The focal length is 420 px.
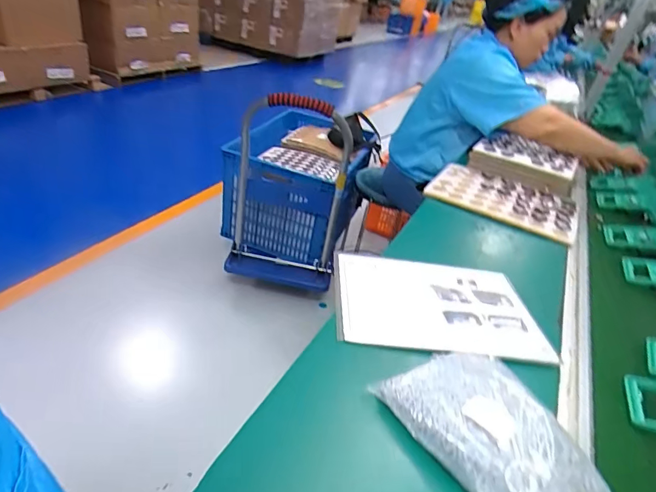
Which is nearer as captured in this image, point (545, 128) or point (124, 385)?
point (545, 128)

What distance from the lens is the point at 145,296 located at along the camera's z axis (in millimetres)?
1949

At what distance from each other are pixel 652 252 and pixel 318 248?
1.002 m

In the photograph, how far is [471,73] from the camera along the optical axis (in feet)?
4.239

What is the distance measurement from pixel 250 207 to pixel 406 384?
1154 millimetres

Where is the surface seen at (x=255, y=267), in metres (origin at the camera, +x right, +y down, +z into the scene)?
(-0.283, 0.082, 1.606)

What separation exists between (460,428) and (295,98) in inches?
39.85

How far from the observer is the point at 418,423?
46.4 centimetres

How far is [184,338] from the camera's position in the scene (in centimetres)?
184.1

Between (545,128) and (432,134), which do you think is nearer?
(545,128)

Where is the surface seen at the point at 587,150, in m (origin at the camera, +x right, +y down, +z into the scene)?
(0.703, -0.261, 1.210)

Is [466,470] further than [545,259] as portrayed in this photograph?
No

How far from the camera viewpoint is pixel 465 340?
0.621 metres

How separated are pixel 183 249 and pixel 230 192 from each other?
538 millimetres

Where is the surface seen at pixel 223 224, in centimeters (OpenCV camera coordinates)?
(-42.8, -8.6, 167.7)

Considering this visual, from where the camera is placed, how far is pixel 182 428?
169.4 cm

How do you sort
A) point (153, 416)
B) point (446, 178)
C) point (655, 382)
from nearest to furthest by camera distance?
point (655, 382)
point (446, 178)
point (153, 416)

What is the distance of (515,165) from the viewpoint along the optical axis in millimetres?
1140

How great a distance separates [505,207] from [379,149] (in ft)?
3.224

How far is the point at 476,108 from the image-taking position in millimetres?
1316

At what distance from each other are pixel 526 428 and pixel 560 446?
0.041 m

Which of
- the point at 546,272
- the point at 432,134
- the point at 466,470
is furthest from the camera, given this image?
the point at 432,134

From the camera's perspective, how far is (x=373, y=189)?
1.613 metres
